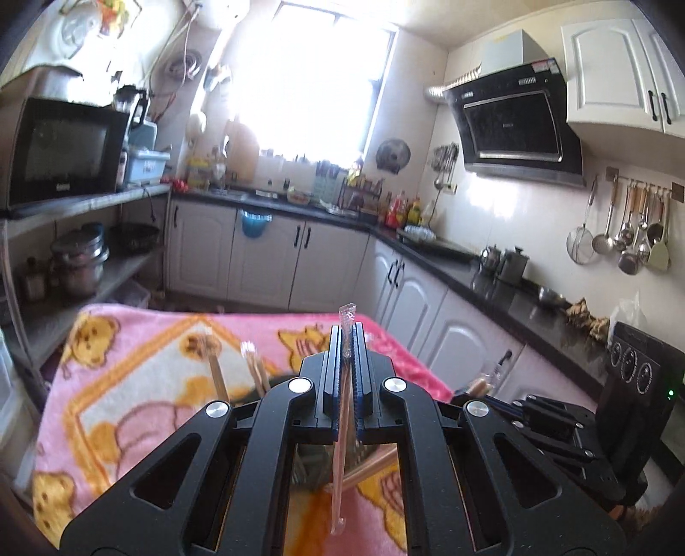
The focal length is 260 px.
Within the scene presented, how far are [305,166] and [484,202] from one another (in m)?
1.344

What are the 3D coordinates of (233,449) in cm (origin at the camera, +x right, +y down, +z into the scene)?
(-3.2, 5.2, 6.0)

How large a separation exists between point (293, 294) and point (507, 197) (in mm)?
1456

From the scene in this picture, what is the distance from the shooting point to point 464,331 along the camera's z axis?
2.625 ft

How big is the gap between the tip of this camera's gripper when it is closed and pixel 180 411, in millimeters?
357

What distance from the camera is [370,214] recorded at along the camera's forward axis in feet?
6.337

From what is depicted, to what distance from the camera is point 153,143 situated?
110.1cm

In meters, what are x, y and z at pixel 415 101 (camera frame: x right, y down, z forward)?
(0.658, -1.530, 1.934)

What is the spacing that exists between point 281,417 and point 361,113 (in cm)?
239.9

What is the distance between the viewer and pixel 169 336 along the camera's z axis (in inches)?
18.24

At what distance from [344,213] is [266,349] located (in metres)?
1.391

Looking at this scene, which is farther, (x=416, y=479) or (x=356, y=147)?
(x=356, y=147)

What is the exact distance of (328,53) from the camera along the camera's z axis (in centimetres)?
173.0

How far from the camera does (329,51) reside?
1723 mm

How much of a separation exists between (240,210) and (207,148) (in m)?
0.782

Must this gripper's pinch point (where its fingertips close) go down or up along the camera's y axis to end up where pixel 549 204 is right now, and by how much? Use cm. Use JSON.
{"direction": "up", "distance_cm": 37.8}

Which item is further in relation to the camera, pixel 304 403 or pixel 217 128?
pixel 217 128

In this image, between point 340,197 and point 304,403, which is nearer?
point 304,403

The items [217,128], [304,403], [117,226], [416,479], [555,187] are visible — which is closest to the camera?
[416,479]

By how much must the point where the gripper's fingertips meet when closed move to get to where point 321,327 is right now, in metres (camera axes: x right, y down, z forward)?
(-0.054, 0.110, 0.556)

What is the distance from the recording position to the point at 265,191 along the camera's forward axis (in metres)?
1.915

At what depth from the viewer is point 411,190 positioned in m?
2.160

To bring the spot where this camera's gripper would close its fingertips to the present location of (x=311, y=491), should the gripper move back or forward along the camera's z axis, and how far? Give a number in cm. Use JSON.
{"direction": "forward", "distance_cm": 12.7}

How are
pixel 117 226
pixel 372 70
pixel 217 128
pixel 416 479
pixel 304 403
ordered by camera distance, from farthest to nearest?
pixel 372 70 > pixel 217 128 > pixel 117 226 > pixel 304 403 > pixel 416 479

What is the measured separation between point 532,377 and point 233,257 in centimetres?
155.4

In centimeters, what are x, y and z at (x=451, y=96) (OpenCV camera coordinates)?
(68.5, -111.0, 128.0)

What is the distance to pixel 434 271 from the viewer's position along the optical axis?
980 mm
